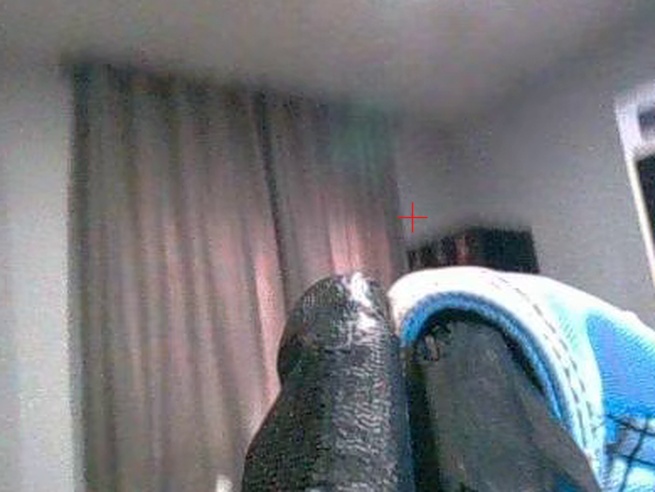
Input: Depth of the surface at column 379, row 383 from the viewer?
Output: around 2.7 inches
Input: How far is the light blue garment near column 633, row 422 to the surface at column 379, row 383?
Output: around 2.6 inches
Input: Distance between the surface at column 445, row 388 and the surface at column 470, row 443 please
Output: around 0.4 inches
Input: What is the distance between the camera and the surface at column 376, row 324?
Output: around 3.0 inches
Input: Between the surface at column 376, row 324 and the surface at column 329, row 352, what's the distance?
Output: around 0.3 inches
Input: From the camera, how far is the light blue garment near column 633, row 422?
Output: around 4.4 inches
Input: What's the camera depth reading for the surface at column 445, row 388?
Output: around 2.8 inches
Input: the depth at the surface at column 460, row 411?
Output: around 2.7 inches
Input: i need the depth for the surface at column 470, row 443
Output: around 2.5 inches
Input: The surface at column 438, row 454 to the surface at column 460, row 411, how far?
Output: around 0.2 inches
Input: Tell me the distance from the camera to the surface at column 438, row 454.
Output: around 2.6 inches
